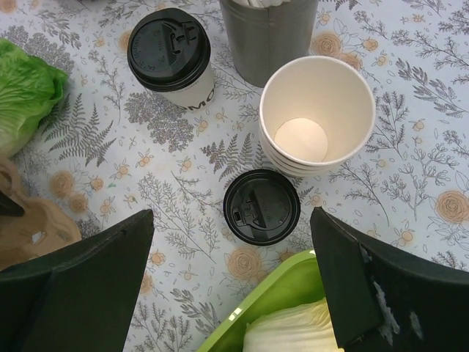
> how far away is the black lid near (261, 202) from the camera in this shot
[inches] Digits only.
14.2
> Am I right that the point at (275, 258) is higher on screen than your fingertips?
no
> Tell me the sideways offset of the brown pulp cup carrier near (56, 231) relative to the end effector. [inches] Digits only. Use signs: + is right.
-8.9
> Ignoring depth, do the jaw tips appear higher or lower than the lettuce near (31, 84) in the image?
lower
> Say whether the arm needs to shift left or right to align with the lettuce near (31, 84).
left
